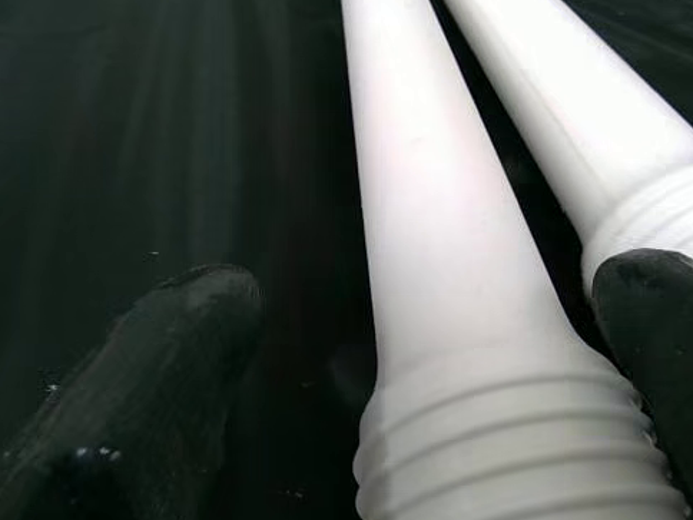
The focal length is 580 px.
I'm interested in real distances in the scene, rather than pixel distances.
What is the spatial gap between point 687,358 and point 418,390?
0.038 meters

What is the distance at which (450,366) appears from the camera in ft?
0.291

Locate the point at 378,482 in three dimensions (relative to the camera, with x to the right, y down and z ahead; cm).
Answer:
(0.5, 3.3, 8.7)

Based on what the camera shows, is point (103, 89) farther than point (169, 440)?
Yes

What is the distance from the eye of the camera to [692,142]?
122 millimetres

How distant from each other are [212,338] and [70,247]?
0.095 meters

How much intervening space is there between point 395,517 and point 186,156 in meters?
0.127

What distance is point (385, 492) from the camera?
3.36 inches

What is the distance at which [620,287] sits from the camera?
0.307 feet

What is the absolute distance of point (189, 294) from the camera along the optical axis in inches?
3.14

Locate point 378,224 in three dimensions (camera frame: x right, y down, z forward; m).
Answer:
(0.007, -0.008, 0.125)

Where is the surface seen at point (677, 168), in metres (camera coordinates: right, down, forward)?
(0.068, -0.019, 0.113)

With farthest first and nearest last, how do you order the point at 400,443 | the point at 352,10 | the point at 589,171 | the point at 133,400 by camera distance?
the point at 352,10 → the point at 589,171 → the point at 400,443 → the point at 133,400

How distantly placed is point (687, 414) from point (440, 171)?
0.223ft

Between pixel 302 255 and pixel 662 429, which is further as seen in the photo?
pixel 302 255

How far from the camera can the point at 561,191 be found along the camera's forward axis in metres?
0.143

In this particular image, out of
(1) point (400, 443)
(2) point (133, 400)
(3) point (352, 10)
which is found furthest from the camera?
(3) point (352, 10)

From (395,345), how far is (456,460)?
27 millimetres

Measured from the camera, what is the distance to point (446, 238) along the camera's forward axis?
0.110 meters

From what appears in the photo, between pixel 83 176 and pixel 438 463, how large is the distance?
0.444 feet

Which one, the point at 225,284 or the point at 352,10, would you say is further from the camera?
the point at 352,10

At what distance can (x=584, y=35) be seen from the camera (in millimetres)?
158

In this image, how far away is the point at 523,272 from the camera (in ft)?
0.334
